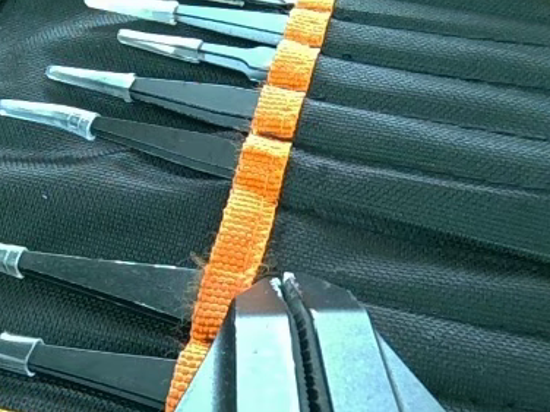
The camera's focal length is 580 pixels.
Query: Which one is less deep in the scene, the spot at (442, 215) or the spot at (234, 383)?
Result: the spot at (234, 383)
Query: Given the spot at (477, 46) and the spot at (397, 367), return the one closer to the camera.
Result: the spot at (397, 367)
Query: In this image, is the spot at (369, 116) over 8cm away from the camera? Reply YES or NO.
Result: YES
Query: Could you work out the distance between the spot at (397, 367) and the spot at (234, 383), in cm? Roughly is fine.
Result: 2cm
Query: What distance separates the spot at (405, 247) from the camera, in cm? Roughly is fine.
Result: 11cm
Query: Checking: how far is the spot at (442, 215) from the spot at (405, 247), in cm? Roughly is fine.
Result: 1cm
